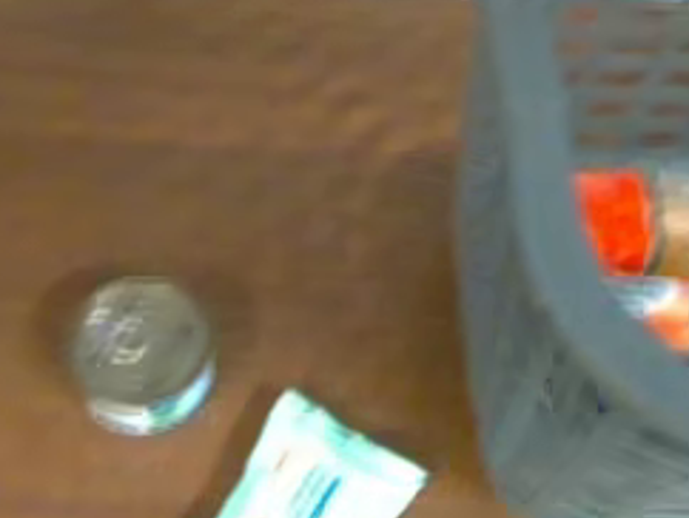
Q1. Suppose a light puff of air blows the mint wipes pack at (x=328, y=488) slightly toward the camera's left. Do the mint wipes pack at (x=328, y=488) and the small tin can at (x=143, y=360) end up further apart or closer together? Answer in JSON.
A1. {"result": "closer together"}

Q2. Would a gripper moving from the mint wipes pack at (x=328, y=488) to the small tin can at (x=143, y=360) need to go rightward in the frame? Answer in JSON.
A2. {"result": "no"}

